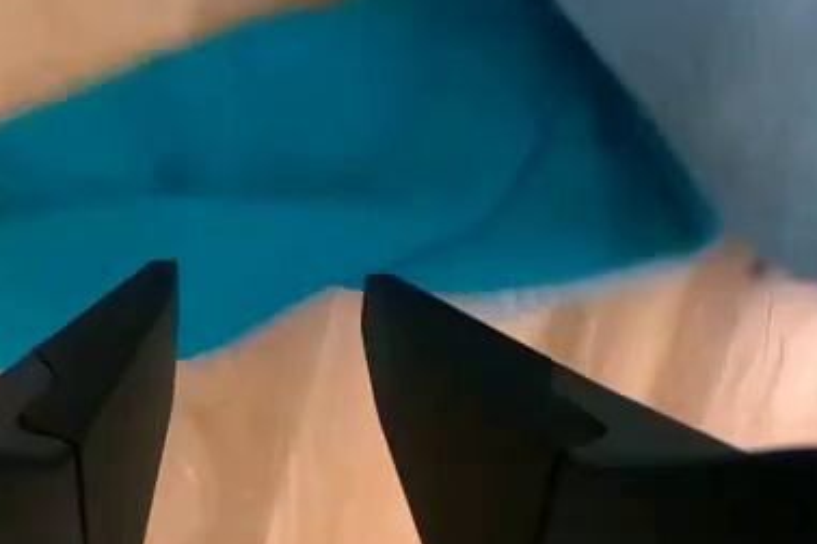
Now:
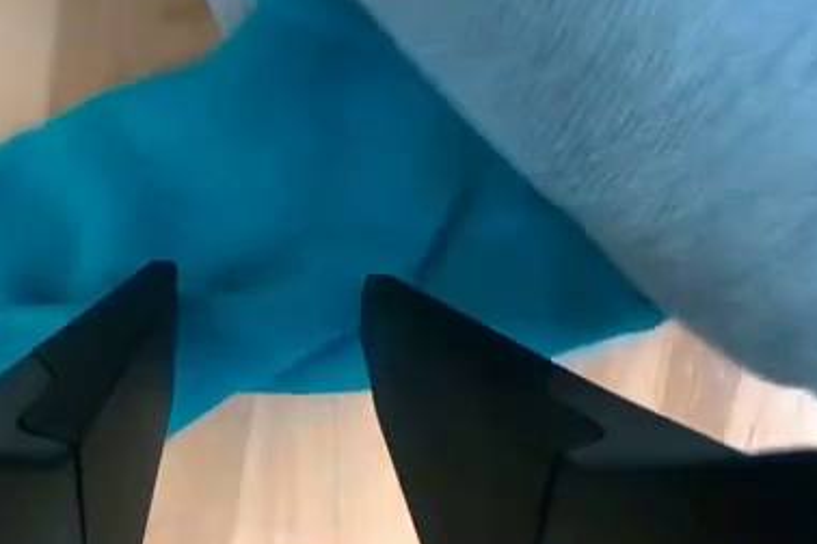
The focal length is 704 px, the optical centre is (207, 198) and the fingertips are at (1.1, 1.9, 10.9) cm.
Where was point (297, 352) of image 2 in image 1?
[385, 257]
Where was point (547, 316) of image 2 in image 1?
[601, 240]
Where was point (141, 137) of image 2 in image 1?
[269, 64]
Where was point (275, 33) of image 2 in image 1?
out of view
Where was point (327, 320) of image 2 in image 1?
[414, 232]
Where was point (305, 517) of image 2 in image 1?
[363, 417]
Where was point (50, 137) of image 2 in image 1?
[194, 58]
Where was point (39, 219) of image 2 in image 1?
[175, 126]
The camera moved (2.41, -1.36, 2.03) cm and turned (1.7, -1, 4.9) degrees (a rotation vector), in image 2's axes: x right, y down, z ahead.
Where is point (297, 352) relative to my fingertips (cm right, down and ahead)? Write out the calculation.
Match in image 1: (385, 257)
Lens distortion: small
With the camera's turn undone = (385, 257) rotated by (-1.7, 1, -4.9) degrees = (404, 262)
Shift in x = 404 − 297 = 107 px
Pixels from centre = 404 − 207 = 197 px
Depth = (focal length × move right − pixels from centre × move ahead) ÷ shift = (704 × 2.41 − 197 × 2.03) ÷ 107 = (1696.64 − 399.91) ÷ 107 = 1296.73 ÷ 107 = 12.1 cm
Right of the camera = (x − centre x) × depth ÷ focal length = (297 − 207) × 12.1 ÷ 704 = 1.5 cm
Down from the camera = (y − centre y) × depth ÷ focal length = (352 − 198) × 12.1 ÷ 704 = 2.6 cm
From the fingertips = (right, down, depth) − fingertips = (1.5, 2.6, 12.1) − (1.1, 1.9, 10.9) = (0.4, 0.7, 1.2) cm
Would closing now pinch that exact spot? maybe
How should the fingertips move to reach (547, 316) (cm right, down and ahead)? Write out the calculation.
Match in image 1: (601, 240)
Lens distortion: small
With the camera's turn undone = (601, 240) rotated by (-1.7, 1, -4.9) degrees = (621, 227)
Shift in y = 227 − 316 = -89 px
Pixels from centre = 227 − 198 = 29 px
Depth = (focal length × move down − pixels from centre × move ahead) ÷ shift = (704 × (-1.36) − 29 × 2.03) ÷ (-89) = (-957.44 − 58.87) ÷ (-89) = -1016.31 ÷ (-89) = 11.4 cm
Right of the camera = (x − centre x) × depth ÷ focal length = (547 − 207) × 11.4 ÷ 704 = 5.5 cm
Down from the camera = (y − centre y) × depth ÷ focal length = (316 − 198) × 11.4 ÷ 704 = 1.9 cm
From the fingertips = (right, down, depth) − fingertips = (5.5, 1.9, 11.4) − (1.1, 1.9, 10.9) = (4.4, 0.0, 0.5) cm
Would closing now pinch that exact spot? maybe
